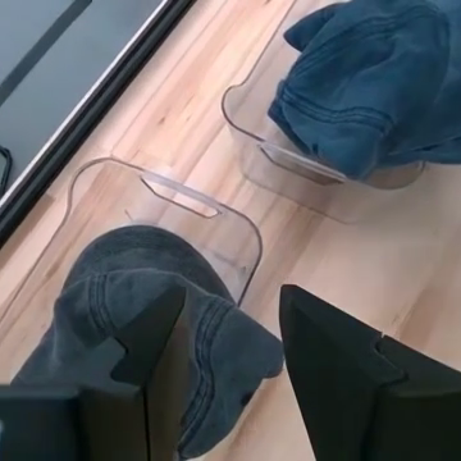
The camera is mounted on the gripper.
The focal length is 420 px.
What forward advance puts the fingertips level with the dark grey hat seen at (138,260)?
approx. 177 millimetres
I'm aiming for the dark grey hat seen at (138,260): left or right from here?
left
